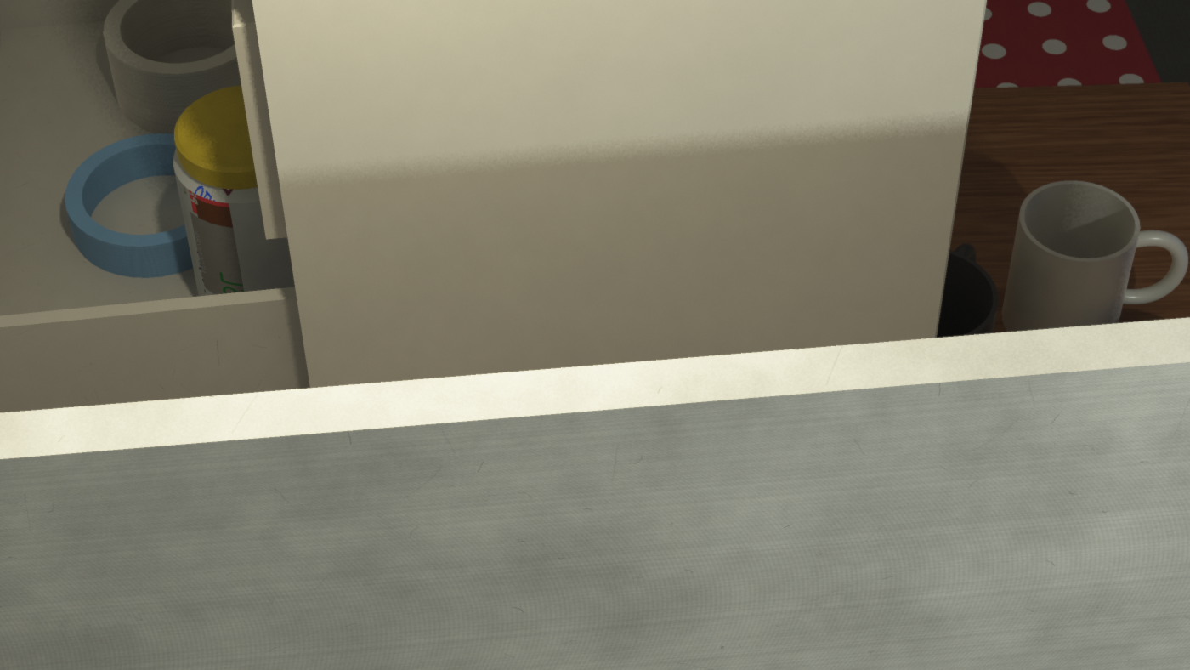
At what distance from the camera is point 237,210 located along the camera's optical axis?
1.11 metres

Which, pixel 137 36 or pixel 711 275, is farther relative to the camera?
pixel 137 36

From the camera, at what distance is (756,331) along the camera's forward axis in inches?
42.63

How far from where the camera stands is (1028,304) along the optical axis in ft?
4.49

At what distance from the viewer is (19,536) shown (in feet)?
2.36

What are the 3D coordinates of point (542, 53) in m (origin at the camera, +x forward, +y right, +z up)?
(0.941, -0.023, 0.121)

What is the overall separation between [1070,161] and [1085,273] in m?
0.21

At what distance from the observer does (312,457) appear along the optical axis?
27.77 inches

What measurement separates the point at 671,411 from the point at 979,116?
0.90m

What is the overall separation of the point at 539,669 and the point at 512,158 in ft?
0.89

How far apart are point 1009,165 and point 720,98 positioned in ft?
1.94

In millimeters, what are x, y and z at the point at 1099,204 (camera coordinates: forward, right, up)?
(1377, 318, 82)

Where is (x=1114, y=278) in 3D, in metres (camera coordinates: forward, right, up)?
(1.341, 0.319, 0.035)

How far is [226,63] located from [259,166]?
294 mm

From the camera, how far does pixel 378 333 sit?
1.05 meters

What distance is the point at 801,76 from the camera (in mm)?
969

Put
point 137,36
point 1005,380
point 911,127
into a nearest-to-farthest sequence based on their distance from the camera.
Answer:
point 1005,380
point 911,127
point 137,36

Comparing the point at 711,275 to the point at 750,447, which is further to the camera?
the point at 711,275

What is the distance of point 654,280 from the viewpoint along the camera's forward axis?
1.05 meters

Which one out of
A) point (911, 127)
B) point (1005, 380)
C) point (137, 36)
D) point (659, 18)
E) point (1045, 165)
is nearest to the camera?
point (1005, 380)

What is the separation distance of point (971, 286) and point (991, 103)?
0.27 m

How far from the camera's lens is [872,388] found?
2.327 ft

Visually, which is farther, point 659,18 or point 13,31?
point 13,31
